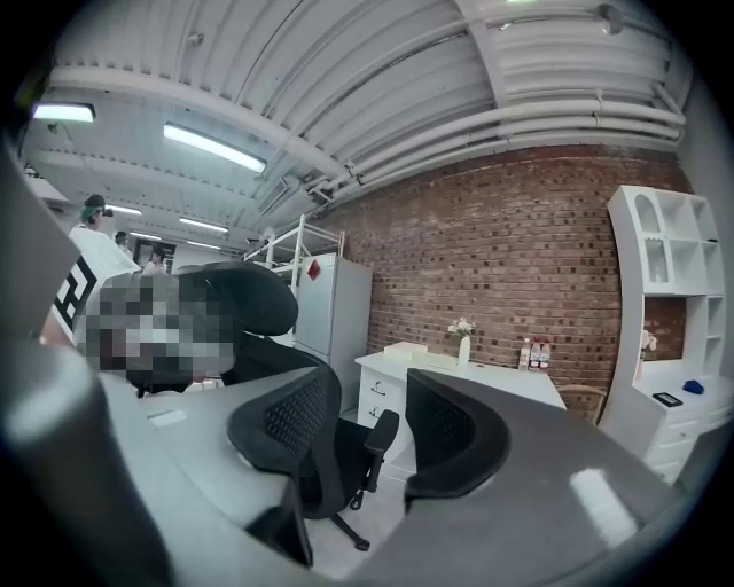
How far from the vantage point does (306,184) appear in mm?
2287

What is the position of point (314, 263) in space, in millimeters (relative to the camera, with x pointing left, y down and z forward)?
(469, -228, 1544)

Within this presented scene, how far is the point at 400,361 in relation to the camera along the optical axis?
1175 mm

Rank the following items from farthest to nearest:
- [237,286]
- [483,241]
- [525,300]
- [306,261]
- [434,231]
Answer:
1. [306,261]
2. [434,231]
3. [483,241]
4. [525,300]
5. [237,286]

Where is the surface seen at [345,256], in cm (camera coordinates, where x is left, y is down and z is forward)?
(26.4, -41.6, 223.2)

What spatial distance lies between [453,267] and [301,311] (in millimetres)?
1451

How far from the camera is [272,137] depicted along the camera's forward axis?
1.338m

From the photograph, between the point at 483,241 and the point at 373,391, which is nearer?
the point at 373,391

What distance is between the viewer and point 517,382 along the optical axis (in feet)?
2.489

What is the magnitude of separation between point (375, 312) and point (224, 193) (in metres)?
3.683

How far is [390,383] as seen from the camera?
1000 mm

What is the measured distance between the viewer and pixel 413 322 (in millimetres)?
1537

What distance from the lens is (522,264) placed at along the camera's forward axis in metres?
1.004

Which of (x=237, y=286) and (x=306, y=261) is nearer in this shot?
(x=237, y=286)

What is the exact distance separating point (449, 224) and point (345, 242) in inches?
52.11

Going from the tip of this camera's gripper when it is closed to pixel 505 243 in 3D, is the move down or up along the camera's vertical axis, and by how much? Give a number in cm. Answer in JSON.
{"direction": "up", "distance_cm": 39.1}

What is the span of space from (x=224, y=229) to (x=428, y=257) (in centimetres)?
480.1

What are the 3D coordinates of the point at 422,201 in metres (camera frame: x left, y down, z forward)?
(-0.568, -0.871, 1.588)

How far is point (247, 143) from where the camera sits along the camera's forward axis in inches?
62.70

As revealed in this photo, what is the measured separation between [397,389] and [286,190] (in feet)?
9.045

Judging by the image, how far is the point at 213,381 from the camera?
1298mm

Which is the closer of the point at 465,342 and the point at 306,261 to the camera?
the point at 465,342

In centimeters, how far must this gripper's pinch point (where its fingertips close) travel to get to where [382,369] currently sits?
103.8

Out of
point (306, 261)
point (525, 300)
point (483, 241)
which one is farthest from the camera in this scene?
point (306, 261)

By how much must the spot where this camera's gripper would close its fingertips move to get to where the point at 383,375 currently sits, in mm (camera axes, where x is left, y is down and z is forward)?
(-120, 507, 930)

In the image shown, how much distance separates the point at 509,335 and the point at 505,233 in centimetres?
77.0

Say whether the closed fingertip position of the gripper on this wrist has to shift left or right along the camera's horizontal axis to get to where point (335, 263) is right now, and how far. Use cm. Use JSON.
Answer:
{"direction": "left", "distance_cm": 24.5}
